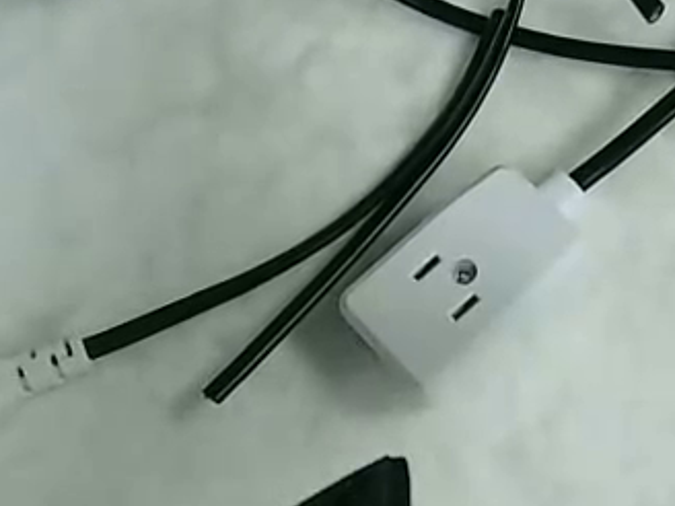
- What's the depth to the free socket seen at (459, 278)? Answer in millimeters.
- Roughly 192 mm from the viewpoint.
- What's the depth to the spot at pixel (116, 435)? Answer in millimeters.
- Roughly 211 mm from the viewpoint.
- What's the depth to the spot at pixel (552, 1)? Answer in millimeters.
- Roughly 233 mm from the viewpoint.
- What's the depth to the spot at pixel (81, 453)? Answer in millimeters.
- Roughly 210 mm from the viewpoint.
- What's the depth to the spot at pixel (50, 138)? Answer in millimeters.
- Roughly 235 mm from the viewpoint.
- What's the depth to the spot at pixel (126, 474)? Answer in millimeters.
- Roughly 208 mm from the viewpoint.
